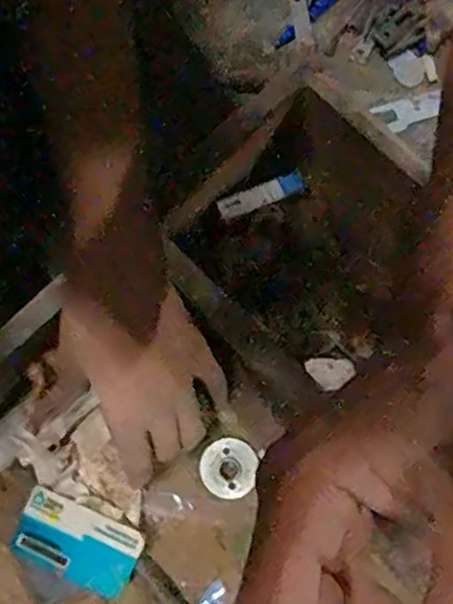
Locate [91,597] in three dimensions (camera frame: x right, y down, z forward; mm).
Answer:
(-94, 205, 452)

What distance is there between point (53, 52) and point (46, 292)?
0.18m

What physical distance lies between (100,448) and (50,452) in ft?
0.11

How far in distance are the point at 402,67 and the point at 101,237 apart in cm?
29.4

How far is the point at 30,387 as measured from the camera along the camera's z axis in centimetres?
45.3

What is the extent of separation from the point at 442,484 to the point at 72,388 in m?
0.33

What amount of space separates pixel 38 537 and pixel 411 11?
0.51m

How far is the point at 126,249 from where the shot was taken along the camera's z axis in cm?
48.9

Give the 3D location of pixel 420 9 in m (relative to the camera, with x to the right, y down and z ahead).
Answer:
(0.166, -0.249, 0.518)

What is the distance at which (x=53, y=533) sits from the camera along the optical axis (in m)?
0.45

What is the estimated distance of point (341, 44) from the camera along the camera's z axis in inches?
21.13

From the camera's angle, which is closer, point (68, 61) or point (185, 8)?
point (68, 61)

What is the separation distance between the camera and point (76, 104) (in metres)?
0.48

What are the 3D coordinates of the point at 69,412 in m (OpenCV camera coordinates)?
(-0.112, 0.078, 0.453)

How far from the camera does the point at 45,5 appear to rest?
18.82 inches

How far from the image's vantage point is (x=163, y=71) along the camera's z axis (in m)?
0.51

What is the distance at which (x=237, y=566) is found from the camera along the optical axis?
460 mm

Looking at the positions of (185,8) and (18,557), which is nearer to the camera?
(18,557)

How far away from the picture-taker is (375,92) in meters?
0.53

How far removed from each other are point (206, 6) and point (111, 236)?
0.729ft
